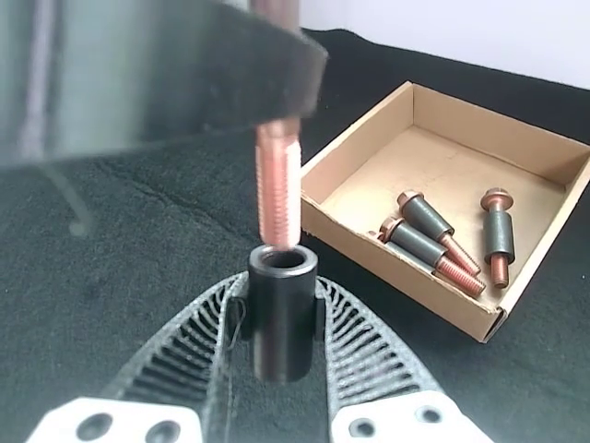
<question>In this picture, how far from the camera is point (574, 348)? Use inches.</question>
<answer>Somewhere near 9.4 inches.</answer>
<question>Can you tell how far point (155, 381) is from the camera? Use inches.</question>
<answer>Estimated at 3.4 inches.</answer>
<question>Point (499, 329) is how far from the camera? Use inches.</question>
<answer>About 9.9 inches from the camera.</answer>
<question>How far from the camera would you say point (146, 407) is? Use inches.</question>
<answer>Roughly 2.9 inches from the viewpoint.</answer>
<question>Measure the straight-line distance from point (351, 180) to point (574, 348). Use inches.</question>
<answer>About 7.3 inches, straight-line.</answer>
